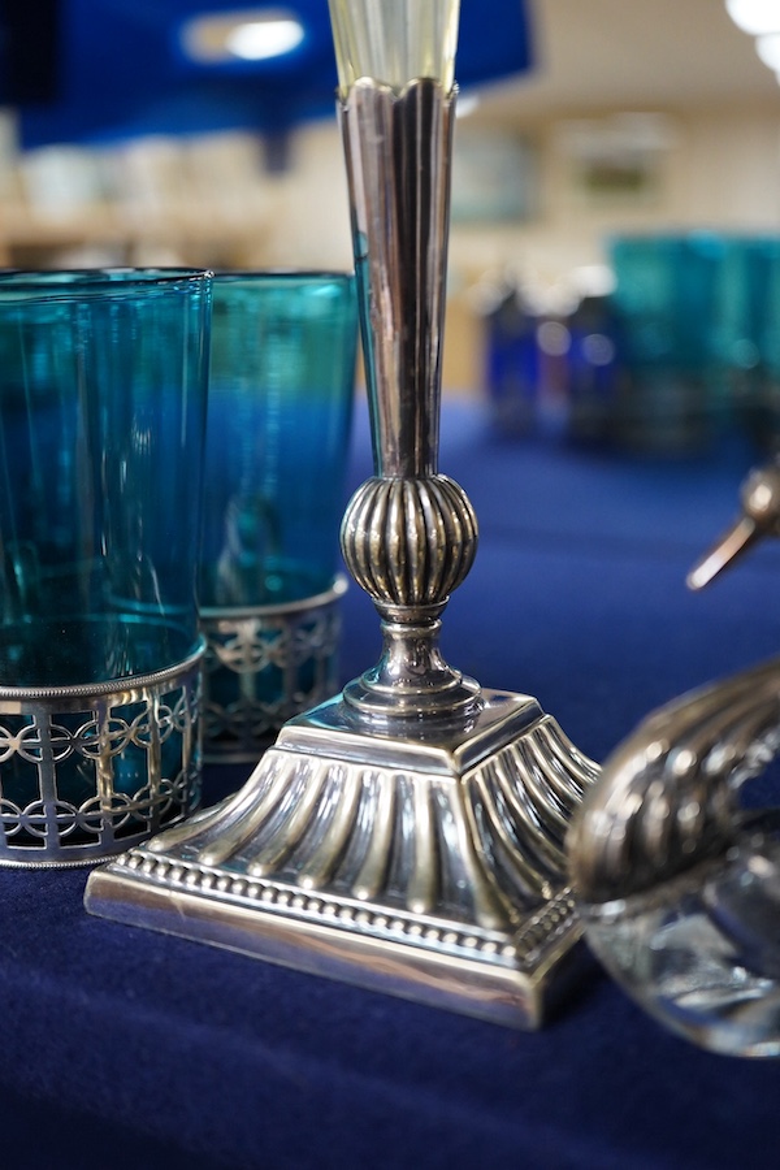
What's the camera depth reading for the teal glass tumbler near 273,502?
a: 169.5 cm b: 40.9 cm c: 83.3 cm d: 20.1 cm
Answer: b
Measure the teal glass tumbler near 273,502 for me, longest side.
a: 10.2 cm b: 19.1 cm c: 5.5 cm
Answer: a
